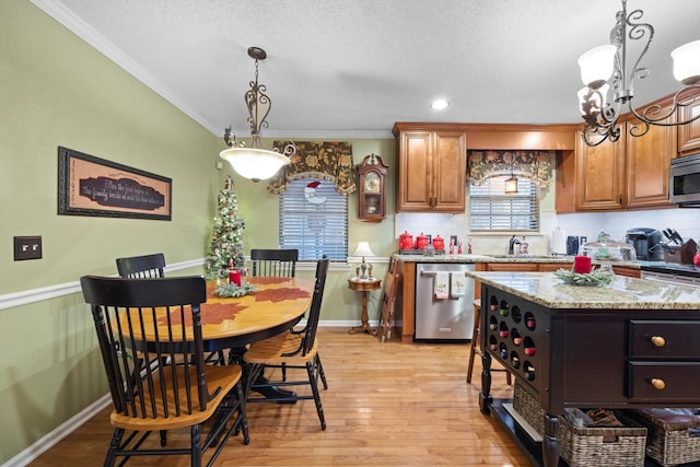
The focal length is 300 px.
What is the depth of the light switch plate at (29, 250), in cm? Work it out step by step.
Edges: (13, 248), (42, 248)
Physical span ≈ 15.8 cm
Span in pixels = 42 - 13 = 29 px
Depth = focal length × physical span / span in pixels = 300 × 15.8 / 29 = 163.4 cm
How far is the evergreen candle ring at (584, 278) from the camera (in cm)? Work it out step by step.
Edges: (556, 277), (614, 277)
Physical span ≈ 32.5 cm
Span in pixels = 614 - 556 = 58 px
Depth = focal length × physical span / span in pixels = 300 × 32.5 / 58 = 168.1 cm
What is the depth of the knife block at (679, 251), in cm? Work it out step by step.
Edges: (663, 250), (699, 250)
Physical span ≈ 35.4 cm
Span in pixels = 699 - 663 = 36 px
Depth = focal length × physical span / span in pixels = 300 × 35.4 / 36 = 295.0 cm
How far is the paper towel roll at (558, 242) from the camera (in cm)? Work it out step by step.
Edges: (558, 226), (557, 254)
Physical span ≈ 36.2 cm
Span in pixels = √((558 - 557)² + (254 - 226)²) = 28 px
Depth = focal length × physical span / span in pixels = 300 × 36.2 / 28 = 387.9 cm
